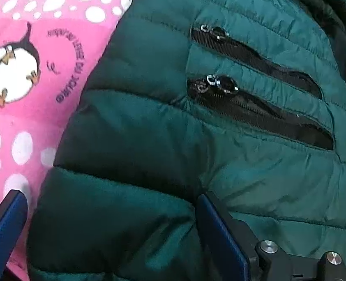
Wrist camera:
please estimate depth for the dark green quilted puffer jacket at (238, 118)
Round it. Reply in plain English. -> Maybe 13 cm.
Which object has the greater depth, the point at (286, 177) or the point at (300, 11)? Reply in plain English. -> The point at (300, 11).
From this vantage point, how far off is the point at (84, 222)? Round it. Reply in plain English. -> Somewhere near 9 cm.
Is the point at (114, 43) out past 20 cm from the camera? -> Nope.
Quick one: the point at (328, 117) or the point at (12, 131), which is farther out from the camera? Reply in plain English. -> The point at (328, 117) sits farther back.
Kindly provide the distance between the dark green quilted puffer jacket at (238, 118) and the point at (84, 222). Round it. Reply in plain English. -> They're about 9 cm apart.
At what distance from the camera does the point at (244, 152) appear? Round it. Reply in plain English. -> Roughly 13 cm from the viewpoint.
how far is the point at (328, 117) from the point at (114, 43) in real life
Round it. Reply in plain English. -> Around 15 cm, point to point.
